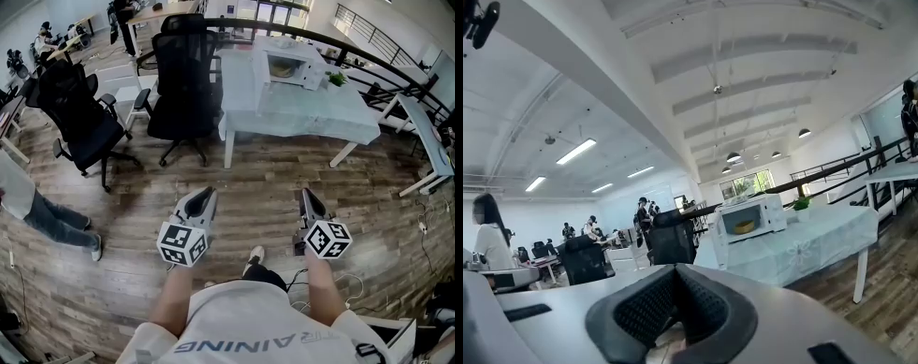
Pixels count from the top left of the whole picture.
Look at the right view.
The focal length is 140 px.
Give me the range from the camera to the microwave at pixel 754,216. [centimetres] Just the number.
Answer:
107.6
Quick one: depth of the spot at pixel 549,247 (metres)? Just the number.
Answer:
3.379
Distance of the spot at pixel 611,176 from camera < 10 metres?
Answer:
yes
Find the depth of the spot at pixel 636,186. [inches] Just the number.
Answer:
244.6
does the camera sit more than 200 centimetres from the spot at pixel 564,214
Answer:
yes
